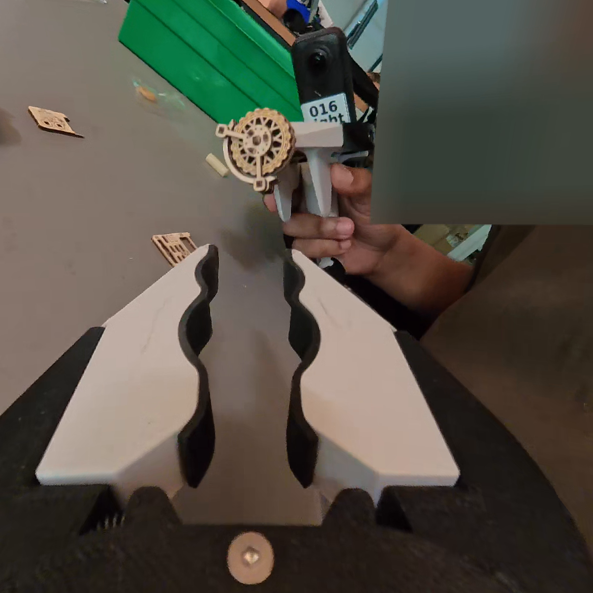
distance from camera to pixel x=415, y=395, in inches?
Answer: From the viewpoint of this photo, pixel x=415, y=395 is 3 inches away.
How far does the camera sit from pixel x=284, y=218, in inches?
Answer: The range from the camera to pixel x=284, y=218 is 11 inches.
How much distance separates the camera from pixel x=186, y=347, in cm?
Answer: The distance between the lens and pixel x=186, y=347 is 9 centimeters.
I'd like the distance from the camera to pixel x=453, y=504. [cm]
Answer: Looking through the camera, pixel x=453, y=504 is about 6 centimeters away.
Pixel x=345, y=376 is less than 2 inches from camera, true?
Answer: No
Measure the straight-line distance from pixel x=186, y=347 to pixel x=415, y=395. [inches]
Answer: The distance from pixel x=186, y=347 to pixel x=415, y=395 is 2 inches.
